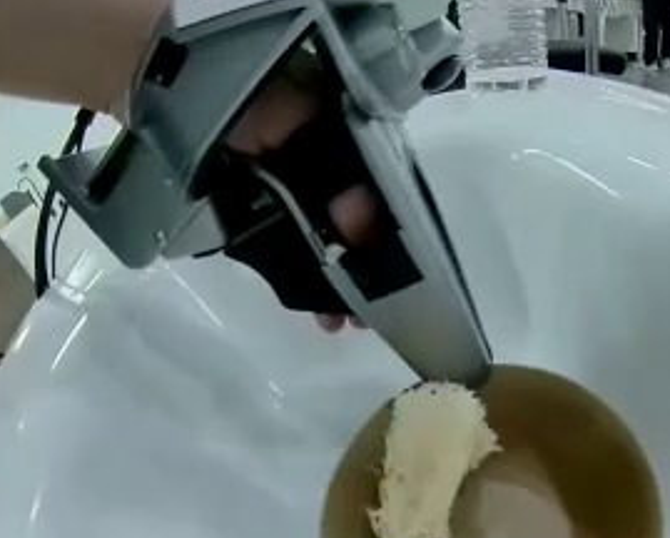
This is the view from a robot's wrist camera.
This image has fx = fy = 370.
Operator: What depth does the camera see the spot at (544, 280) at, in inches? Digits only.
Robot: 7.1
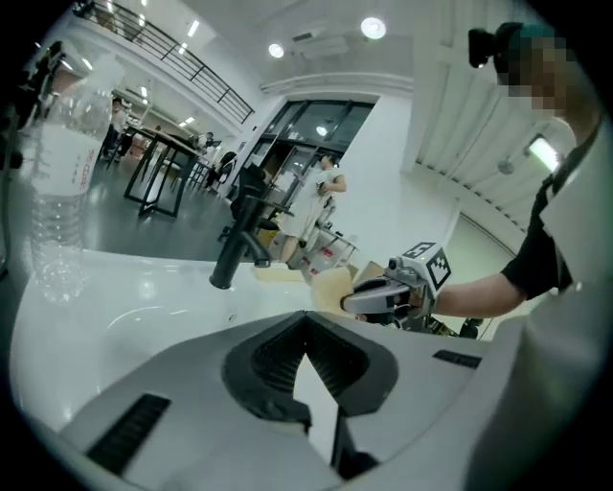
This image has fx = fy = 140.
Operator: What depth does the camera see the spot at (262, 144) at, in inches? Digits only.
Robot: 168.7
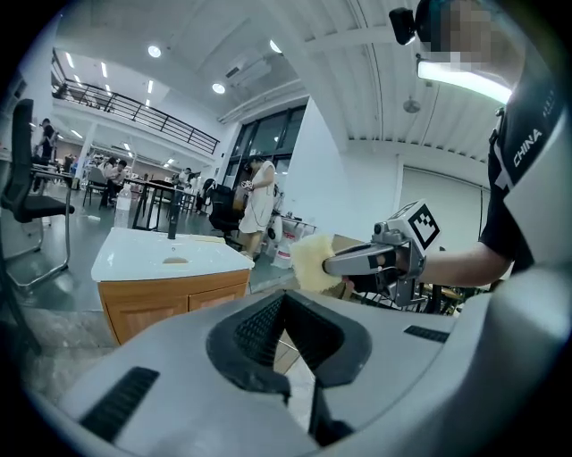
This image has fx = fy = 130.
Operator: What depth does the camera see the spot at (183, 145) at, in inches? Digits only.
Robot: 165.0
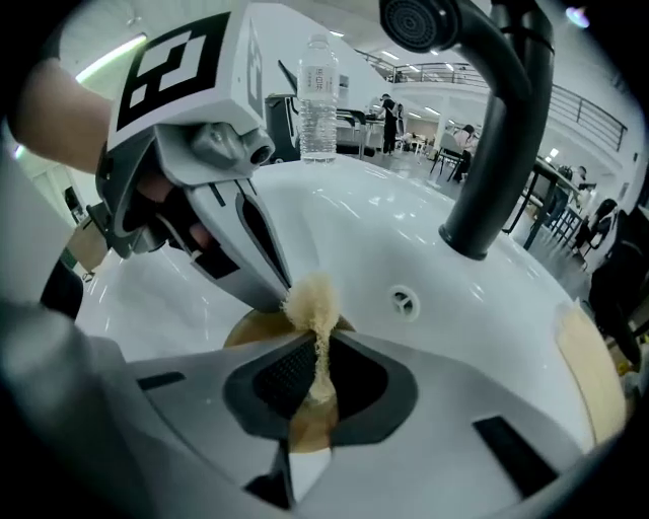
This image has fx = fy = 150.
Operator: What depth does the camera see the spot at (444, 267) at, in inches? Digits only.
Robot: 3.5
